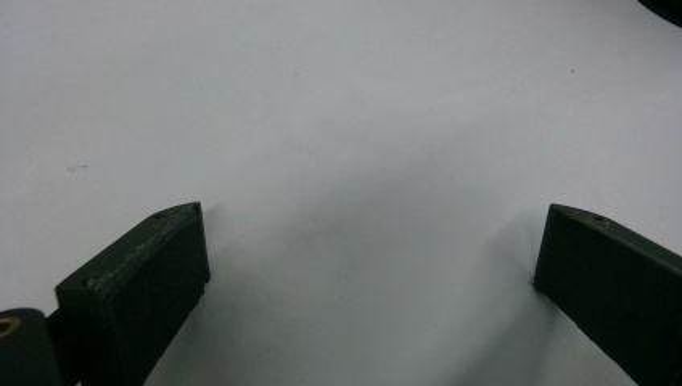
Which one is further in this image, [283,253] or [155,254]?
[283,253]

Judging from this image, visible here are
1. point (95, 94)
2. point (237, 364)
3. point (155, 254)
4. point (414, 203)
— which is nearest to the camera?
point (155, 254)

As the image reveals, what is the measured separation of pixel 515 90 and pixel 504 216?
5.3 cm

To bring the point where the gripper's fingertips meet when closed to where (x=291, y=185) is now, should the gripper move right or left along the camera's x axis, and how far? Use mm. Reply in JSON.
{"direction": "left", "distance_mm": 26}

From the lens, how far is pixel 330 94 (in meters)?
0.131

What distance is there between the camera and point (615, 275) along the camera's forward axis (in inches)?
2.69

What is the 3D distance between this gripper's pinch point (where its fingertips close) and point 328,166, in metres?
0.022

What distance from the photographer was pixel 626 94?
130mm

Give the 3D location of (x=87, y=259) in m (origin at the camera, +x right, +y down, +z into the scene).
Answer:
(-0.076, 0.020, 0.104)

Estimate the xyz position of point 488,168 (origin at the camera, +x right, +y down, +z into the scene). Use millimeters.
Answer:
(49, -8, 116)

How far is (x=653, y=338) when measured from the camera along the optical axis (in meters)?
0.062

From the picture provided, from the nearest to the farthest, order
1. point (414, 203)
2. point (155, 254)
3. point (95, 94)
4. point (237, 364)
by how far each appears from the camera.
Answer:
1. point (155, 254)
2. point (237, 364)
3. point (414, 203)
4. point (95, 94)

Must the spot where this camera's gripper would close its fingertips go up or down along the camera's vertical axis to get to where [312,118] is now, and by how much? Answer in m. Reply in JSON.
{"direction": "up", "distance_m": 0.034}

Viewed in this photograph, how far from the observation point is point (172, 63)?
0.138m

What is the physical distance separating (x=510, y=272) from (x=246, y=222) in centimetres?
8.0

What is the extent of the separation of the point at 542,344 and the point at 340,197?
0.068m

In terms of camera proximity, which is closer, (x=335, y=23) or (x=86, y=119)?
(x=86, y=119)

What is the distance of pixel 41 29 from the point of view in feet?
0.485

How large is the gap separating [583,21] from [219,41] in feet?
0.505

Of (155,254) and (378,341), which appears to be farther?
(378,341)

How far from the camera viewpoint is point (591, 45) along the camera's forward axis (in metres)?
0.141

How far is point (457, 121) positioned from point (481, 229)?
0.134 ft

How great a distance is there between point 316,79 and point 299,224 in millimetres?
60

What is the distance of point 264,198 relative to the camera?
11.2cm

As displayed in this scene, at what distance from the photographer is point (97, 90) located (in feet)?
0.435

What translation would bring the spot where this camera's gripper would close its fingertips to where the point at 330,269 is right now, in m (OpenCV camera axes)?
(-0.013, 0.015, -0.012)

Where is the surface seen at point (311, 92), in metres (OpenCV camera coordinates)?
(-0.011, -0.038, 0.131)
